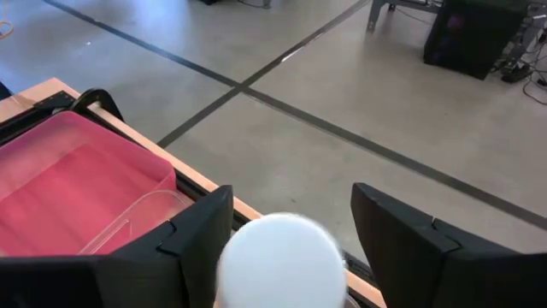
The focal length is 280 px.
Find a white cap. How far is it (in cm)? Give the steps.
Pixel: (282, 264)
Edges: (220, 260), (343, 260)
Apparent size = 343 - 220 = 123 px
Real size: about 2.8 cm
Distance = focal length * real size / apparent size = 280 * 2.8 / 123 = 6.4 cm
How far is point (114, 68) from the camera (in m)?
2.35
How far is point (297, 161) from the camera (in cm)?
160.7
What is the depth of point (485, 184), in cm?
147.7
